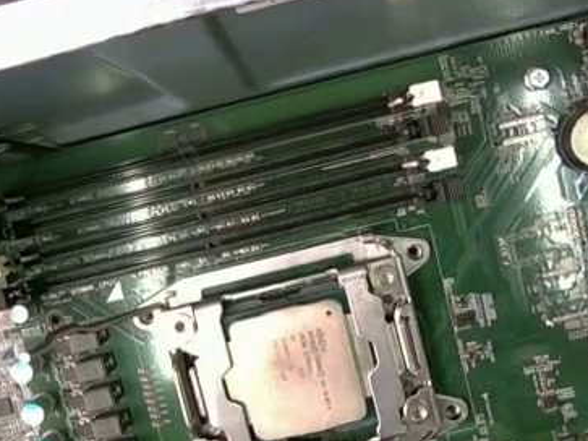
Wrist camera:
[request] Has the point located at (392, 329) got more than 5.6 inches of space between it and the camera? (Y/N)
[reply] Y.
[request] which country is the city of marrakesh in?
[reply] marrakesh is in morocco.
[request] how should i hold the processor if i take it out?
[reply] gently by its edges
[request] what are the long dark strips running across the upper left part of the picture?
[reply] they're memory slots for ram sticks.
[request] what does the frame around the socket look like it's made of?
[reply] it looks like it's made of shiny metal.
